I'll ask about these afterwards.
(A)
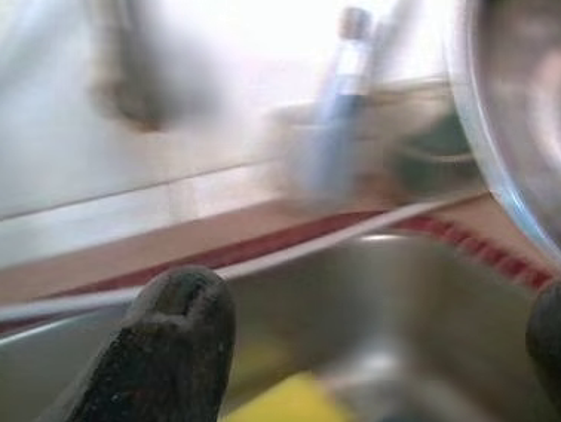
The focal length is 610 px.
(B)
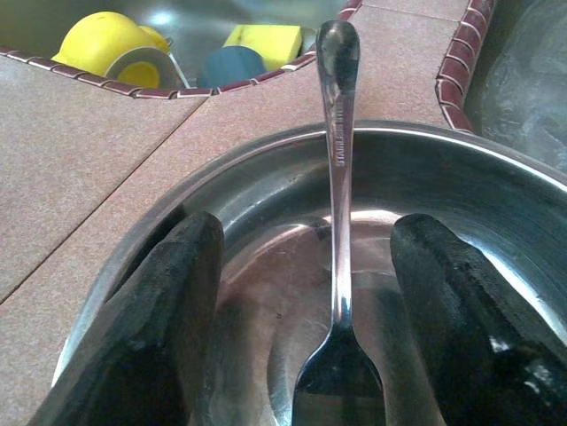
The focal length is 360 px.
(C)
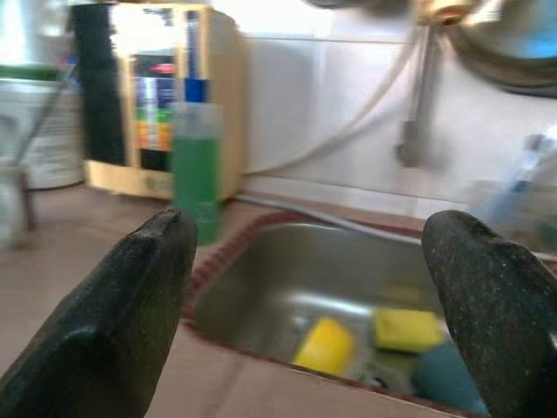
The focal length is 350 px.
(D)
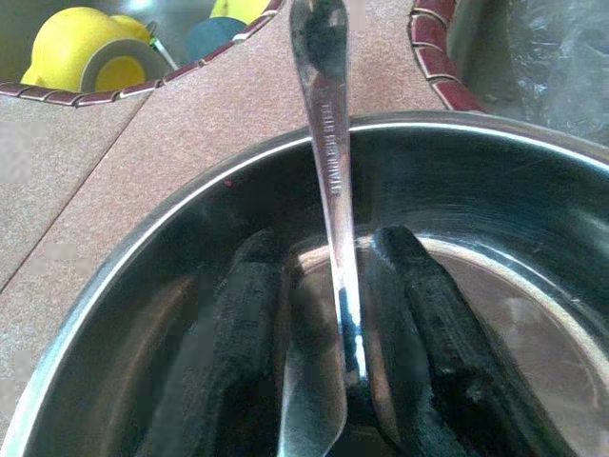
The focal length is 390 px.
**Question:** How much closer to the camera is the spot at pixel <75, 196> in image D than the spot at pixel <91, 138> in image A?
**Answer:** 12.1 inches

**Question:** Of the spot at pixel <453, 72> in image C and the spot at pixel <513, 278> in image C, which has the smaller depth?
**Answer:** The spot at pixel <513, 278> in image C

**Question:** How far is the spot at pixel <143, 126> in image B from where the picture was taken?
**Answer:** 6.7 inches

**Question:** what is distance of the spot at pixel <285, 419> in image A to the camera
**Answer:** 18.0 inches

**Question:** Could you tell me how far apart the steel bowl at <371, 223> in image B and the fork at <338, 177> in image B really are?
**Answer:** 1.2 inches

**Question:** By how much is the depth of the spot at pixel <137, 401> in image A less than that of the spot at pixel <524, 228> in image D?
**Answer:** 1.6 inches

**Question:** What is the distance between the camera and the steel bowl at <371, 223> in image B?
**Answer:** 5.3 inches

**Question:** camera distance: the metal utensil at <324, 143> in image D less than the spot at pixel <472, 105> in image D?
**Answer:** Yep

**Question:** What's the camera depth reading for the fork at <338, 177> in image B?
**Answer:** 4.4 inches

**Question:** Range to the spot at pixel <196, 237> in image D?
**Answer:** 4.2 inches

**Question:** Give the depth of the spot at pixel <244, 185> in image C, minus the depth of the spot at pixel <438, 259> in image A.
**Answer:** 8.2 inches

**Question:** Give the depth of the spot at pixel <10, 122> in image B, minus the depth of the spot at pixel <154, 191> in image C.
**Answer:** -13.3 inches

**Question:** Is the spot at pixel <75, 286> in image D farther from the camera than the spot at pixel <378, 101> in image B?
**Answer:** Nope

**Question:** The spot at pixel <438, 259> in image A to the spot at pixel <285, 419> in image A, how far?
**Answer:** 6.8 inches

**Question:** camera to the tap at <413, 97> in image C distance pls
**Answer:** 20.4 inches

